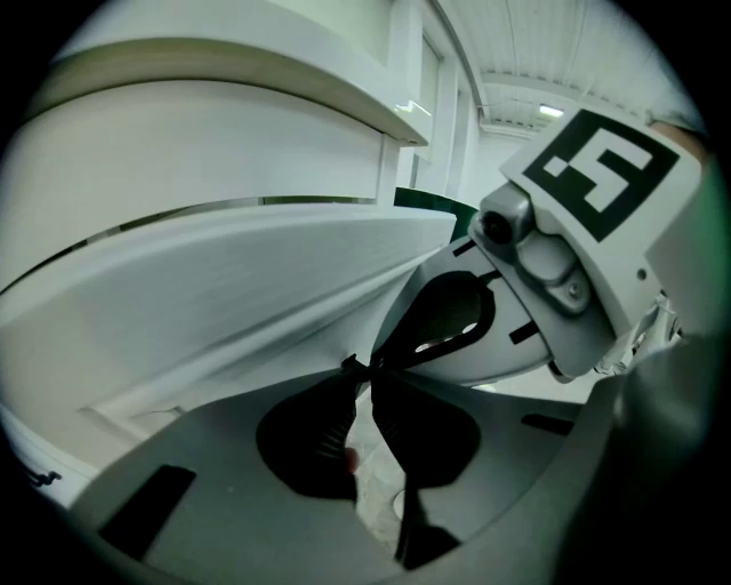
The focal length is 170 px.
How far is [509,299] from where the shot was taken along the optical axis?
0.235ft

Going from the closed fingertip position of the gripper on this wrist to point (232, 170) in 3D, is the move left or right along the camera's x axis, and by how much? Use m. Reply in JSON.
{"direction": "left", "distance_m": 0.098}

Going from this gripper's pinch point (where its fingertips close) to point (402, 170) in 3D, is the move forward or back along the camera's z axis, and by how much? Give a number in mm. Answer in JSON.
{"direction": "forward", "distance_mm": 863}

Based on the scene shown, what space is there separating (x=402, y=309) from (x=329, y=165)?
0.147m

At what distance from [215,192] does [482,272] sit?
17.7 centimetres

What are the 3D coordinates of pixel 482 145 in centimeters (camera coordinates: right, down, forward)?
(227.1, -272.5, 230.0)

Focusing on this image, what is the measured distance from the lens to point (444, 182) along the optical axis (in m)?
1.526

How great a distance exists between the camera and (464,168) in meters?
1.944

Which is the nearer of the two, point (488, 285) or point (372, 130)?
point (488, 285)

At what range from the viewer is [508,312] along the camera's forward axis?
0.070 meters

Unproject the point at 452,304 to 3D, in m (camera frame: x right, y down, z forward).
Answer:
(0.059, 0.010, 0.106)

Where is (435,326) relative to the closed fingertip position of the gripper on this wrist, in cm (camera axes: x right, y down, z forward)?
(4.2, -2.8, 0.1)

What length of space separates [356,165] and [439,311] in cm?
17.0

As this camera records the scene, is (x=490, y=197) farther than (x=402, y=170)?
No

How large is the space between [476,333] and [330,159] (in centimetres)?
18.1

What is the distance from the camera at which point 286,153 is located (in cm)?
10.8

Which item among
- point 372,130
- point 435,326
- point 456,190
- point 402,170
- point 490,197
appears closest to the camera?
point 490,197

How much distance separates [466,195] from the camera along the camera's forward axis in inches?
100.15

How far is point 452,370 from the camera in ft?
0.252

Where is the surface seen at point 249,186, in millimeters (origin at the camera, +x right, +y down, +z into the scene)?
(-83, -75, 102)

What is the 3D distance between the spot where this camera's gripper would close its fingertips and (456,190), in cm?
273.2

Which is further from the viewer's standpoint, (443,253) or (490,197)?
(443,253)

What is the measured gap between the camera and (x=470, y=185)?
2542mm

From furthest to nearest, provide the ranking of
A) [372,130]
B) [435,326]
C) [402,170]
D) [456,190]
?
[456,190]
[402,170]
[372,130]
[435,326]

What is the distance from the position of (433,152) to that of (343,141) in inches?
77.56

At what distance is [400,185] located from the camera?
3.347ft

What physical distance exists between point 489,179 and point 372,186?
3.848 m
